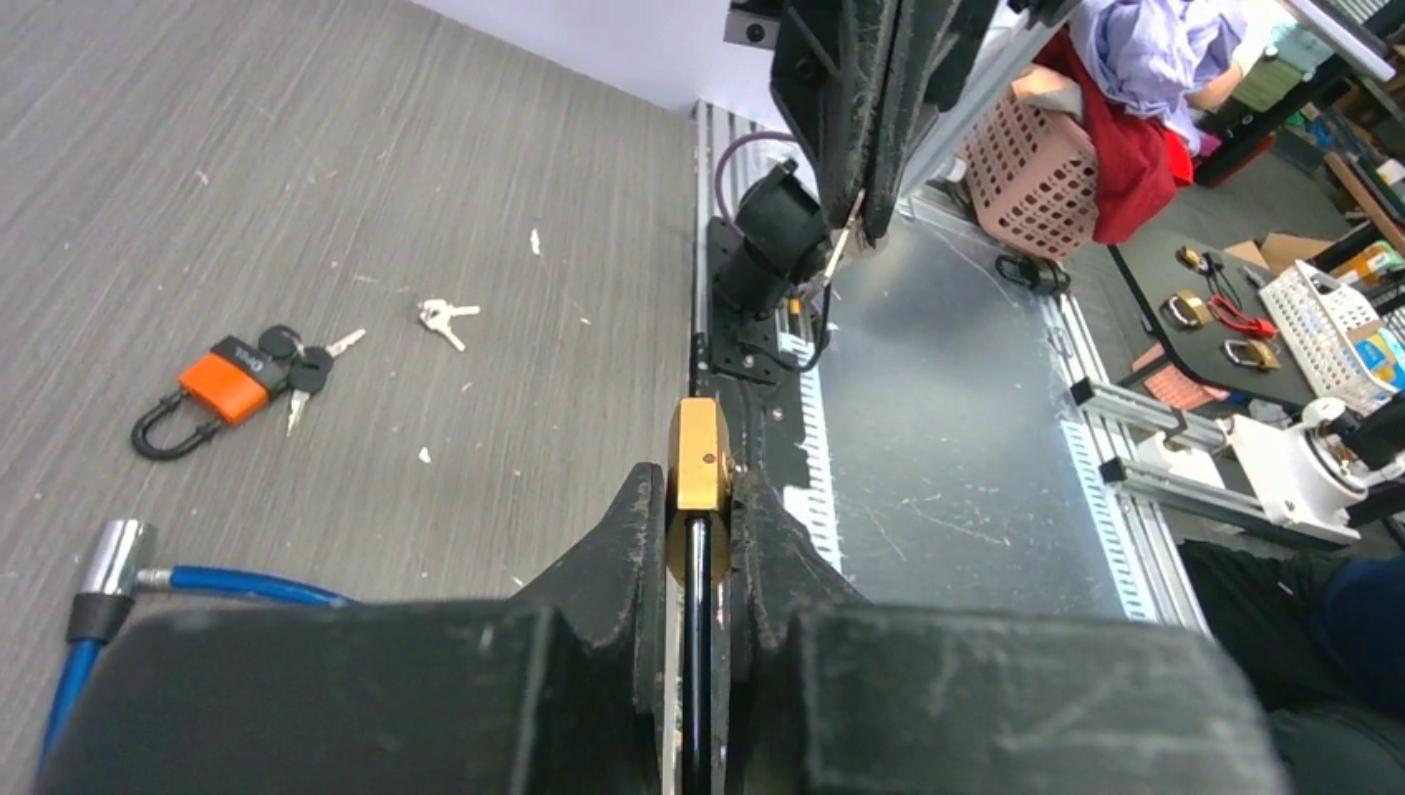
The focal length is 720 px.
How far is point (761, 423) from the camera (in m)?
0.63
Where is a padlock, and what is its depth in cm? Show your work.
Pixel: (236, 380)
Edges: (182, 374), (224, 425)
Size in pixels = √((224 − 182)² + (425 − 374)²) = 66 px
Actual size ≈ 3.8 cm
Depth = focal length × actual size / size in pixels = 720 × 3.8 / 66 = 41.5 cm
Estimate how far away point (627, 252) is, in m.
0.67
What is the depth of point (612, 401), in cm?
57.4
